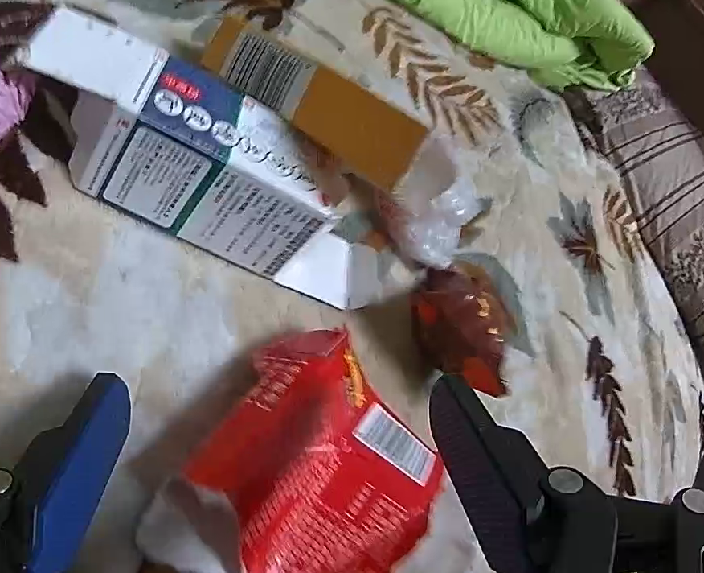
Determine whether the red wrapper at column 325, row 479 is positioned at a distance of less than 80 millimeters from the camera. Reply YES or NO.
NO
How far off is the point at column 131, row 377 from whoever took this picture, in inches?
approximately 4.8 inches
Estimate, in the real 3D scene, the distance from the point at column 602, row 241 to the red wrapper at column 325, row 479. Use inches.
approximately 18.3 inches
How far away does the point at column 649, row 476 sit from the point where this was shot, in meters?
approximately 0.321 meters
